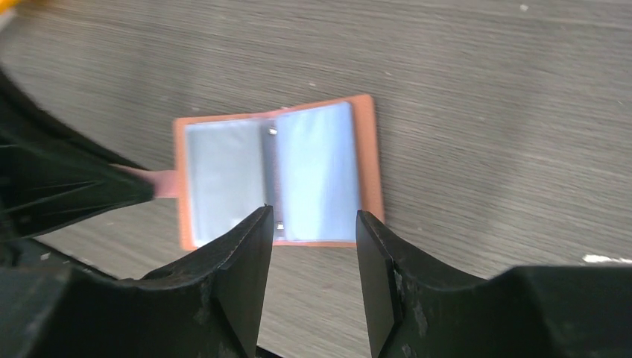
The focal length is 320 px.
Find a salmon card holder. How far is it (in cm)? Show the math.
Position in the image: (291, 159)
Endpoints: (178, 186), (378, 168)
Apparent span = sqrt((378 - 178)**2 + (186 - 168)**2) = 201 px
Actual span ~ 15.0 cm
Depth = focal length * actual span / apparent span = 320 * 15.0 / 201 = 23.9 cm
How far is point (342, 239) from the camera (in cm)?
23.1
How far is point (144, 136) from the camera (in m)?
0.288
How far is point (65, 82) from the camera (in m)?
0.313
